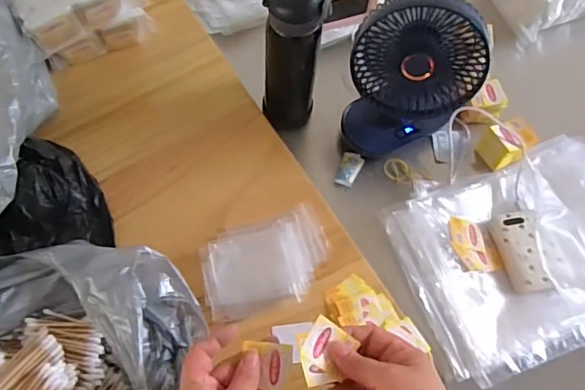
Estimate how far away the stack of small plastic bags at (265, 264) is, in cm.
57.3
